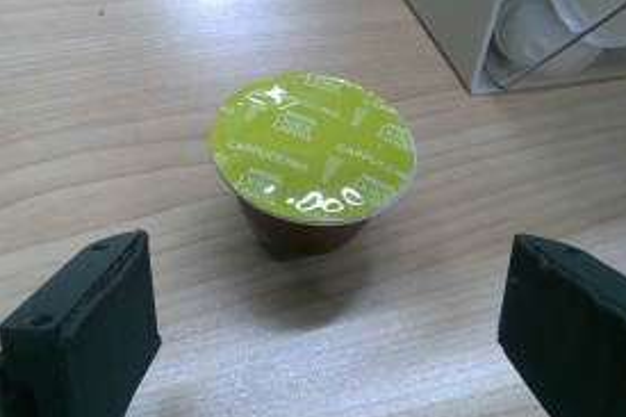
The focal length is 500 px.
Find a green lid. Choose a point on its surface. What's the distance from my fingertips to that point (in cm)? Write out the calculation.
Where the fingertips would meet: pixel (342, 280), depth: about 11.2 cm
Green lid: pixel (313, 146), depth: about 12.7 cm
Ahead = object depth - fingertip depth = 12.7 - 11.2 = 1.5 cm
Right of the fingertips: about -0.6 cm
Down from the fingertips: about -3.4 cm
Total distance = sqrt(ahead^2 + right^2 + down^2) = sqrt(1.5^2 + (-0.6)^2 + (-3.4)^2) = 3.8 cm
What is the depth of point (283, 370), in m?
0.14
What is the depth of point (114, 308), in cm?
8.4
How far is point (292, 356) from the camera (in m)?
0.14
